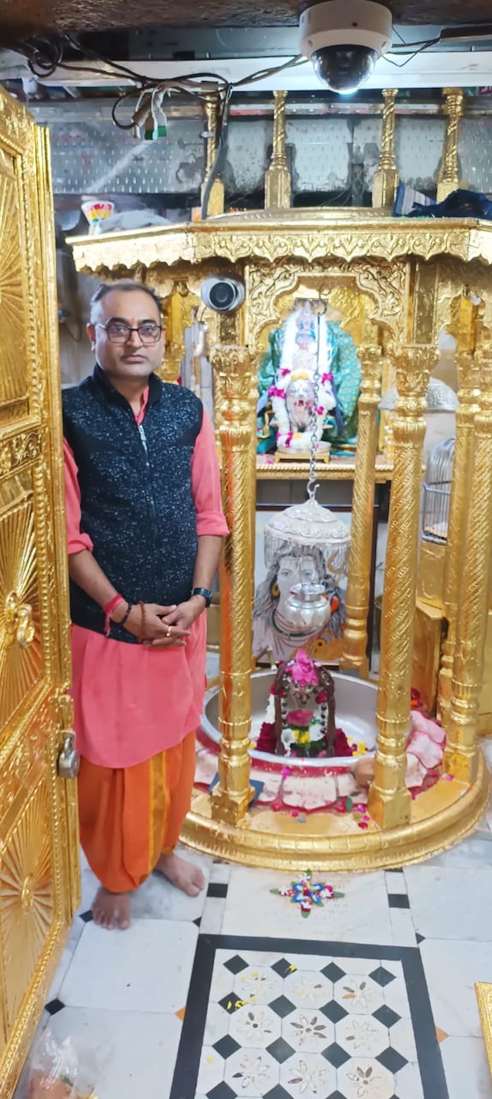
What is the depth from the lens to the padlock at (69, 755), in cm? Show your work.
Edge pixels: (68, 731), (68, 779)
Actual size across the view ≈ 8.7 cm
Size in pixels = 779 − 731 = 48 px
Focal length ≈ 800 px
Distance from the camera = focal length × actual size / size in pixels = 800 × 8.7 / 48 = 145.0 cm
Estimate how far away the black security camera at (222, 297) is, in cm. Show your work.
Edge pixels: (199, 294), (244, 294)
Actual size across the view ≈ 11.5 cm
Size in pixels = 244 − 199 = 45 px
Distance from the camera = focal length × actual size / size in pixels = 800 × 11.5 / 45 = 204.4 cm
